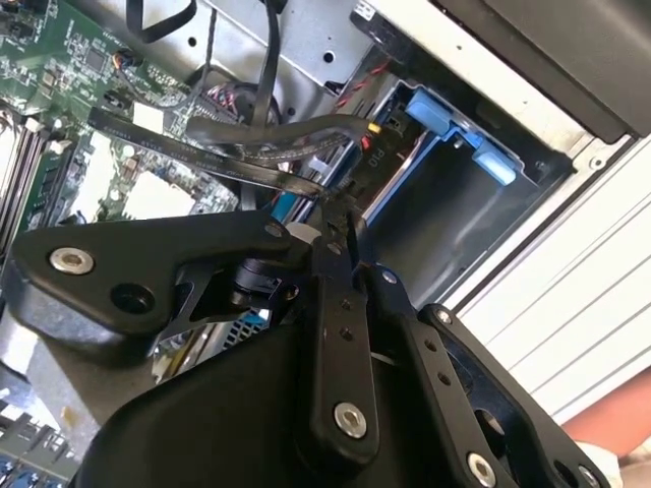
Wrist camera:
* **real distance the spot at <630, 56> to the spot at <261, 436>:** 145 mm
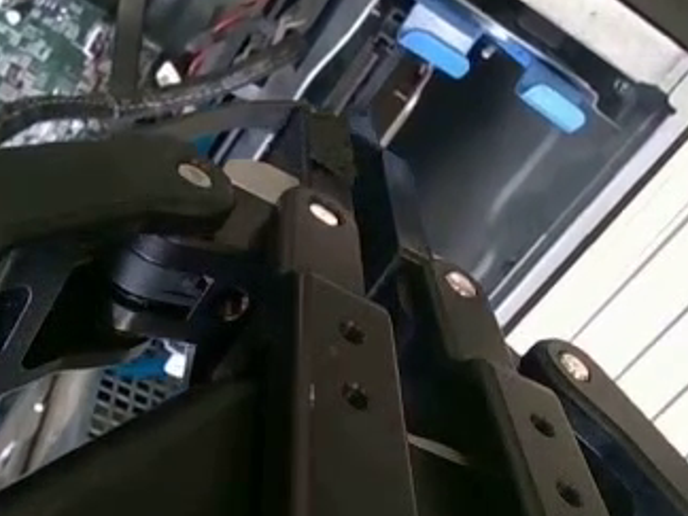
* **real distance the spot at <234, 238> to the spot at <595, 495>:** 52 mm
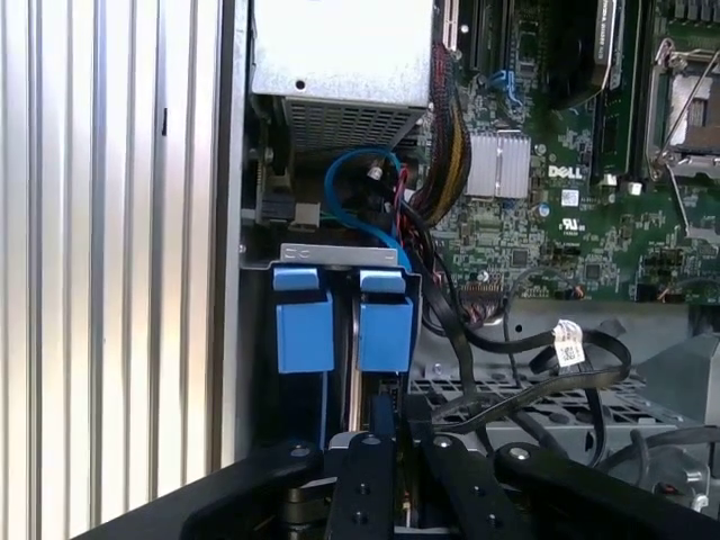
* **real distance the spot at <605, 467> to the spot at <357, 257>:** 182 mm
